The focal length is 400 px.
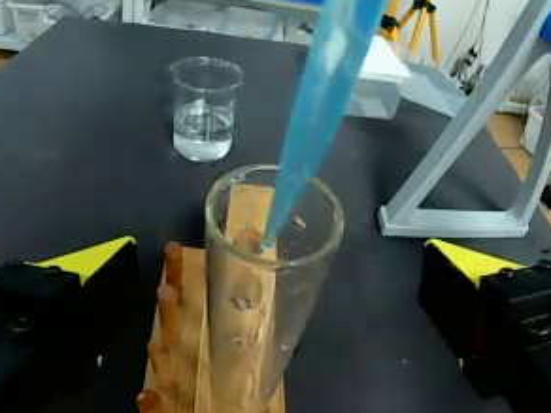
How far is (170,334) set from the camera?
227mm

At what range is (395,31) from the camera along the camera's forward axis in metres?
1.547

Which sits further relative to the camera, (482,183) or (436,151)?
(482,183)

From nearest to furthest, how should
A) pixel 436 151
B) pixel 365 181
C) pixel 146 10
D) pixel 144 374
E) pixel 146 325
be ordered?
pixel 144 374 < pixel 146 325 < pixel 436 151 < pixel 365 181 < pixel 146 10

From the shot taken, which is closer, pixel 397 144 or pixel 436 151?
pixel 436 151

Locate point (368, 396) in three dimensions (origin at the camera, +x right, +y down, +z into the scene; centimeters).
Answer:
(5.8, 12.9, 23.7)

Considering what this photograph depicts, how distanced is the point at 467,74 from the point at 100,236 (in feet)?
8.526

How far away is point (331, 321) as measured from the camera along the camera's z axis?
0.278 metres

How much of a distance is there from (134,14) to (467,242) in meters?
1.779

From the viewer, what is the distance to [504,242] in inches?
13.89

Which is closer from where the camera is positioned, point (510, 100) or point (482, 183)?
point (482, 183)

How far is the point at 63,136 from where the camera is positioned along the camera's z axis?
364 millimetres

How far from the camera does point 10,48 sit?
67.46 inches

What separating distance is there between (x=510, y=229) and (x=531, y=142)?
2.051 m

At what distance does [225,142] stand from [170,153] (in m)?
0.056

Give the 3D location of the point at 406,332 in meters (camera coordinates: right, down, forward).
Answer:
(0.094, 0.098, 0.276)

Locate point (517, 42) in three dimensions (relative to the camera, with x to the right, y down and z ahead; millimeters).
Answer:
(169, -103, 220)

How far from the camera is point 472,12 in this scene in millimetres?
2065

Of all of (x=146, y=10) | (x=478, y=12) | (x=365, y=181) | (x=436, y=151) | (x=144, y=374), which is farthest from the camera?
(x=478, y=12)

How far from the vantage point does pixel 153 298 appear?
0.267m

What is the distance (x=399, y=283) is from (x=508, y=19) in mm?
2605

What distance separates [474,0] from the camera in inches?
79.10

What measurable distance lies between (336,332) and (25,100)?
1.333 feet
